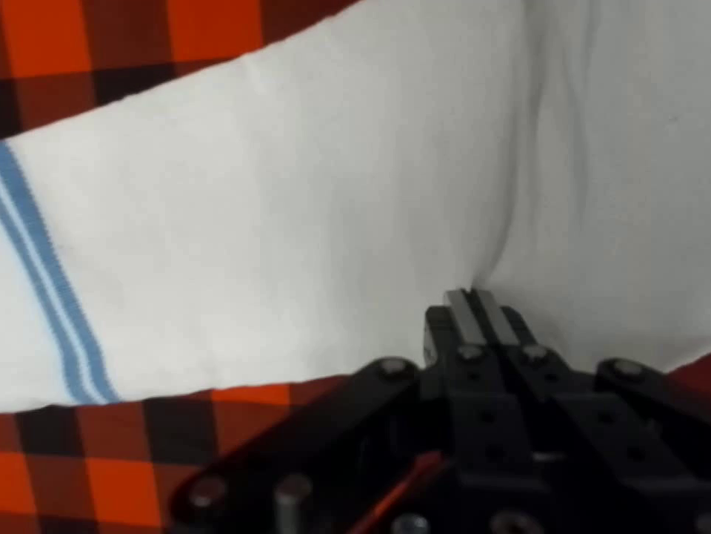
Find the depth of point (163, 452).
Estimated at 29.5 centimetres.
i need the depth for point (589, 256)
Roughly 20.8 centimetres.
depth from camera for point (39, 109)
25.7 centimetres, roughly.
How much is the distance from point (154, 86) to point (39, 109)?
My estimate is 6.1 centimetres.
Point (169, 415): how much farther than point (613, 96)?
Depth difference is 9.2 centimetres.
